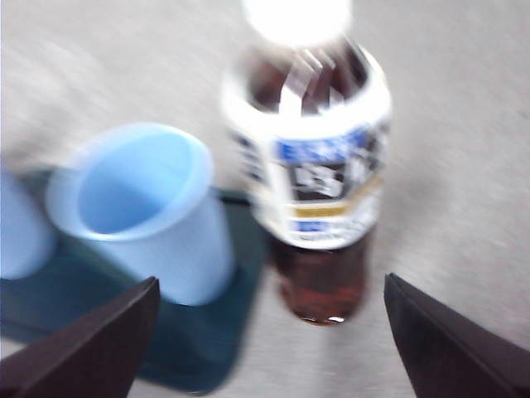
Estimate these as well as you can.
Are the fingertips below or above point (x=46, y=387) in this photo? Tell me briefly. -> The fingertips appear above point (x=46, y=387) in the photo.
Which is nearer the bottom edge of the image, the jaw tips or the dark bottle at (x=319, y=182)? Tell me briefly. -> The jaw tips are closer to the bottom edge than the dark bottle at (x=319, y=182).
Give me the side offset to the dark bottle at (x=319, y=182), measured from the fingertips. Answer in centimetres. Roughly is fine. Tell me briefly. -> Estimate: 2cm to the right.
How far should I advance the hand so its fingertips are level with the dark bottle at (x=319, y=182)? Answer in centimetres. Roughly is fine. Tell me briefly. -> 3cm or so.
